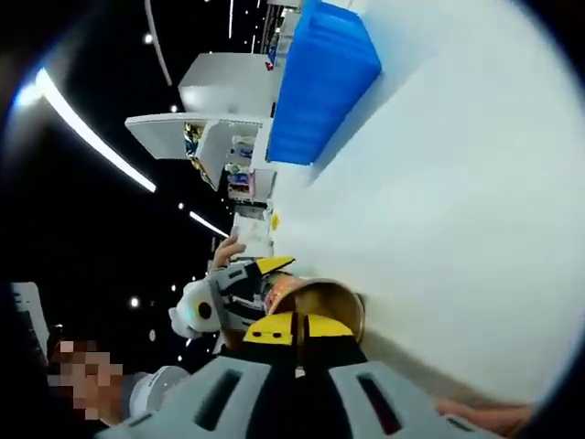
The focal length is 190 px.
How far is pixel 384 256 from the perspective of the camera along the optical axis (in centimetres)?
11.1

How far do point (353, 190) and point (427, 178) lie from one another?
86 millimetres

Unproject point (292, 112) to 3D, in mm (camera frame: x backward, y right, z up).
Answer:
(-184, -1, 114)

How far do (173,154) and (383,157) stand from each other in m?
2.058

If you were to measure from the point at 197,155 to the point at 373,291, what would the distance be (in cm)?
125.4

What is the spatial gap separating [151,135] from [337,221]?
179.7cm

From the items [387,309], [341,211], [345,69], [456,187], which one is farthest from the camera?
[341,211]

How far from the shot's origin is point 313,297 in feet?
0.482

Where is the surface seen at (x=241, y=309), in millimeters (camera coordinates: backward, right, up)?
(-272, -82, -141)

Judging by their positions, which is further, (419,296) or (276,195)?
(276,195)

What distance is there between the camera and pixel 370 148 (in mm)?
139

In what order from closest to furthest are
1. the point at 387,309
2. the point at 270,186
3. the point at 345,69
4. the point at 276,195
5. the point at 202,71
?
the point at 387,309
the point at 345,69
the point at 276,195
the point at 270,186
the point at 202,71

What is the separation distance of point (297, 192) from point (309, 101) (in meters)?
0.260

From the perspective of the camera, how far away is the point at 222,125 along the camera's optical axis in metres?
1.167

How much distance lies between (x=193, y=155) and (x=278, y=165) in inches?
23.32

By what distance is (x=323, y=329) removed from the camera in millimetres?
85

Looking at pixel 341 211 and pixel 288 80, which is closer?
pixel 288 80

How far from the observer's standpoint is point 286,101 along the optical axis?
0.545 feet

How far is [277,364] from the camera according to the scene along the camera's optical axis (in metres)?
0.056

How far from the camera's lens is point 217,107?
272.2cm

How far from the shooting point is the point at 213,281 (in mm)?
266

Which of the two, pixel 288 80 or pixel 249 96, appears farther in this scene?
pixel 249 96

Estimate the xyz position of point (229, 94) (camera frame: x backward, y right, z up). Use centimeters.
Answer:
(-245.0, -101.2, 194.9)
